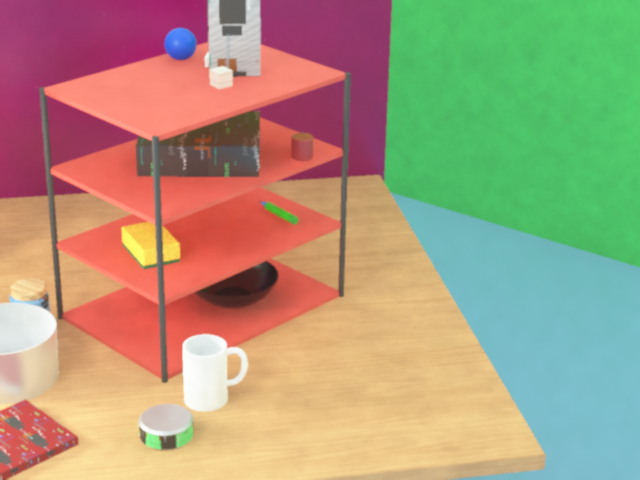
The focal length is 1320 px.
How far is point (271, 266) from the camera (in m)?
2.48
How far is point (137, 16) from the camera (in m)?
2.74
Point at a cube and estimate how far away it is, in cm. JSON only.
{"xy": [221, 77], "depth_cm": 221.5}
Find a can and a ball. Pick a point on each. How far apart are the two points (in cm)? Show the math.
Can: pixel (166, 427), depth ~ 204.0 cm
Ball: pixel (180, 44), depth ~ 231.4 cm
Difference in the image plane ~ 63.1 cm
Depth difference = 231.4 - 204.0 = 27.4 cm
Distance = sqrt(difference in the image plane**2 + depth difference**2) = sqrt(63.1**2 + 27.4**2) = 68.8 cm
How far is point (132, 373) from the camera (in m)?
2.24
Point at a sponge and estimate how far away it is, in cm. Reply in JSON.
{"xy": [145, 245], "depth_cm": 225.4}
